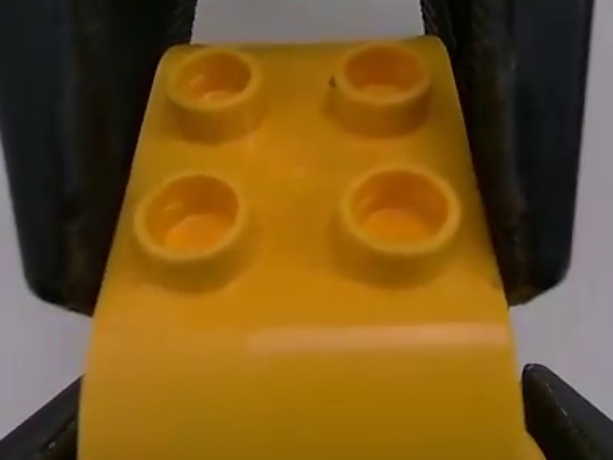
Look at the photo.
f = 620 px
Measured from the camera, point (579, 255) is 12.2 centimeters away.
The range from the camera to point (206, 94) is 6.3 centimeters.
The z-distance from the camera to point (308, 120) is 6.1 centimeters.
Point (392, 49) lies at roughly 6.2 centimeters from the camera.
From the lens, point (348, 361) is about 4.8 centimeters away.
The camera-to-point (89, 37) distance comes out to 4.9 centimeters.
